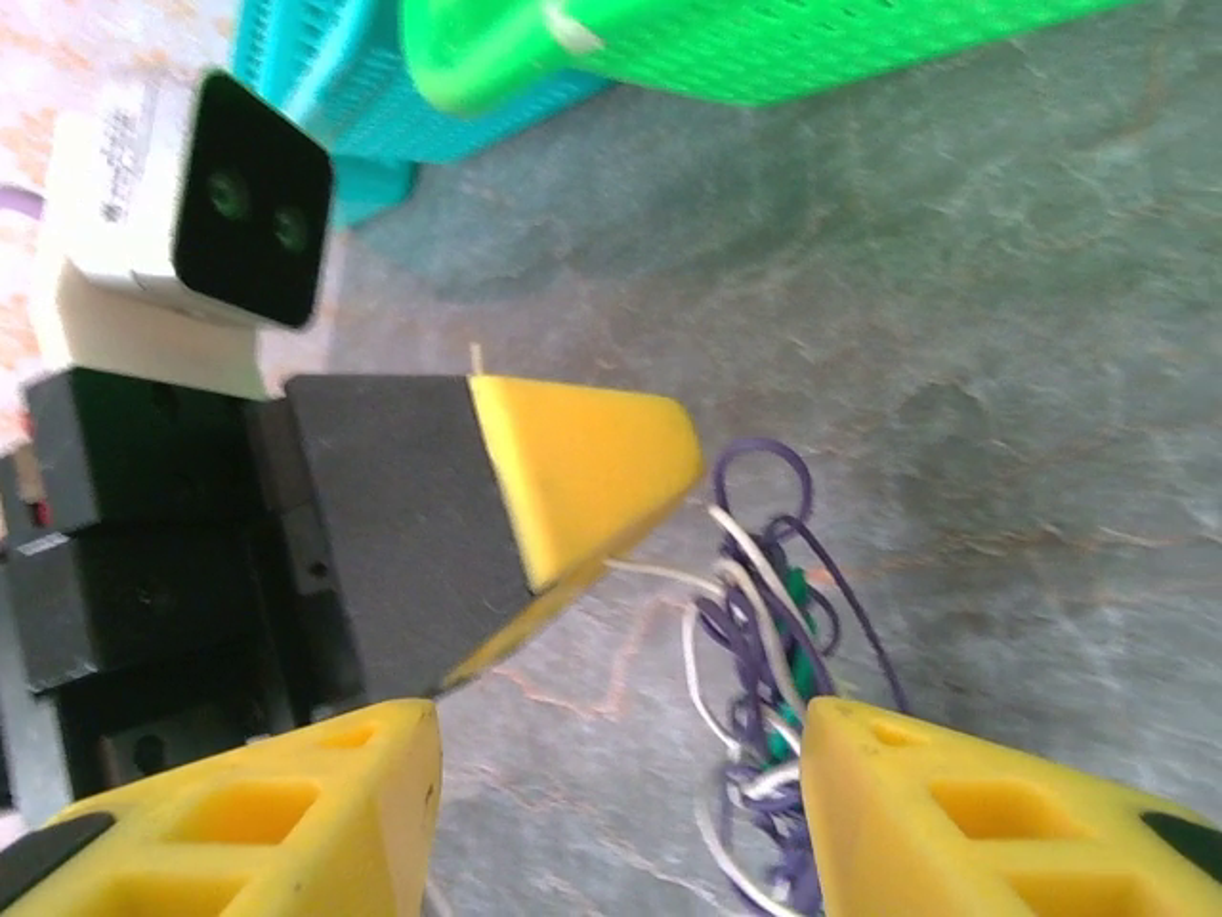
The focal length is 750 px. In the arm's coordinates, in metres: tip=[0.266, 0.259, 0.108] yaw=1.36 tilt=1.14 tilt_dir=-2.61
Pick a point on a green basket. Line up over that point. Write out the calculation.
Green basket: at (749, 52)
Going straight down, the gripper lands at: (1015, 706)
Offset right in the picture ≈ -0.016 m
Offset up in the picture ≈ 0.143 m
Picture right, in the arm's axes = (cos(yaw), sin(yaw)) = (cos(1.36), sin(1.36)) = (0.209, 0.978)
Picture up, in the arm's axes = (-sin(yaw), cos(yaw)) = (-0.978, 0.209)
Move = offset right * picture right + offset up * picture up = -0.016 * (0.209, 0.978) + 0.143 * (-0.978, 0.209) = (-0.143, 0.014) m
New position = tip + move = (0.266, 0.259) + (-0.143, 0.014) = (0.123, 0.273) m
Distance to move = sqrt((-0.143)^2 + 0.014^2) = 0.144 m
Lined up to begin with (within 0.02 m)? 0.144 >= 0.02, so no
